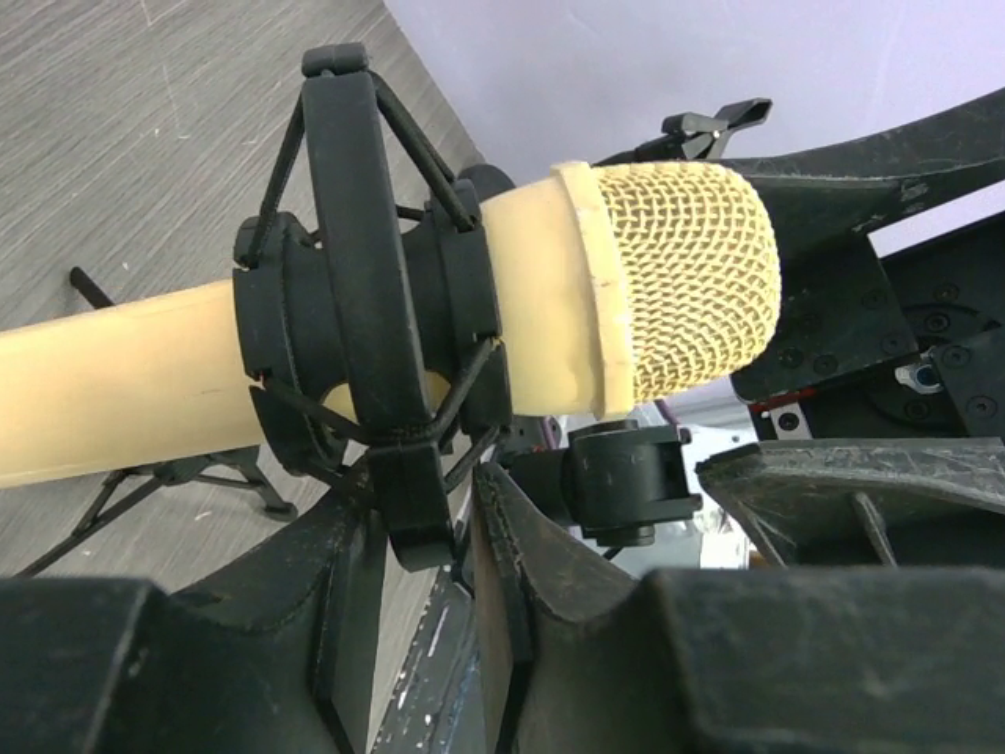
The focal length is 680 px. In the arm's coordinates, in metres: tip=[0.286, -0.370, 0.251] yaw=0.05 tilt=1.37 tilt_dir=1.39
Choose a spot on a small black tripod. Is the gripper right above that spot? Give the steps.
Small black tripod: pixel (96, 519)
Spot straight below the gripper: (424, 462)
Gap right in the picture ≈ 0.022 m (as if seen from straight overhead; perspective puts the point's pixel left of the landing spot)
Gap up in the picture ≈ 0.020 m (as if seen from straight overhead; perspective puts the point's pixel below the landing spot)
Picture right, in the arm's axes = (cos(yaw), sin(yaw)) = (cos(0.05), sin(0.05)) = (0.999, 0.050)
Picture up, in the arm's axes = (-sin(yaw), cos(yaw)) = (-0.050, 0.999)
Move = gap right × picture right + gap up × picture up = 0.022 × (0.999, 0.050) + 0.020 × (-0.050, 0.999) = (0.021, 0.021) m
Target = tip + move = (0.286, -0.370) + (0.021, 0.021) = (0.307, -0.349) m
Length of the move = √(0.021² + 0.021²) = 0.030 m
Lined up (within 0.02 m)? 0.030 ≥ 0.02, so no
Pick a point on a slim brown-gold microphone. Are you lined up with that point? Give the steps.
Slim brown-gold microphone: pixel (633, 252)
Spot straight below the gripper: (424, 462)
Gap right in the picture ≈ -0.016 m (as if seen from straight overhead; perspective puts the point's pixel right of the landing spot)
Gap up in the picture ≈ 0.021 m
Picture right, in the arm's axes = (cos(yaw), sin(yaw)) = (cos(0.05), sin(0.05)) = (0.999, 0.050)
Picture up, in the arm's axes = (-sin(yaw), cos(yaw)) = (-0.050, 0.999)
Move = gap right × picture right + gap up × picture up = -0.016 × (0.999, 0.050) + 0.021 × (-0.050, 0.999) = (-0.017, 0.020) m
Target = tip + move = (0.286, -0.370) + (-0.017, 0.020) = (0.269, -0.350) m
Length of the move = √((-0.017)² + 0.020²) = 0.026 m
Lined up (within 0.02 m)? 0.026 ≥ 0.02, so no
